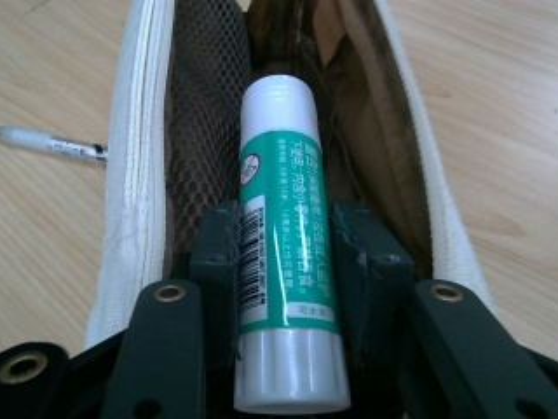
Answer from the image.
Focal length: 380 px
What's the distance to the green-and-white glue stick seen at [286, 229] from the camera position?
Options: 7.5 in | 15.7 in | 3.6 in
3.6 in
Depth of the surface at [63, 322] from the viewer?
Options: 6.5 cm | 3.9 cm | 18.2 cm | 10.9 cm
18.2 cm
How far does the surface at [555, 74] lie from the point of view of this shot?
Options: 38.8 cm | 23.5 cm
23.5 cm
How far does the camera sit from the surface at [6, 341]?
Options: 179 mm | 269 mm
179 mm
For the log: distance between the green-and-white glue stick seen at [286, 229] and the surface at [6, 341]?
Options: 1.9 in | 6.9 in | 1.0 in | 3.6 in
6.9 in
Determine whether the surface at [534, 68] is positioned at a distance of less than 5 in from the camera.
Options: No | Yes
No
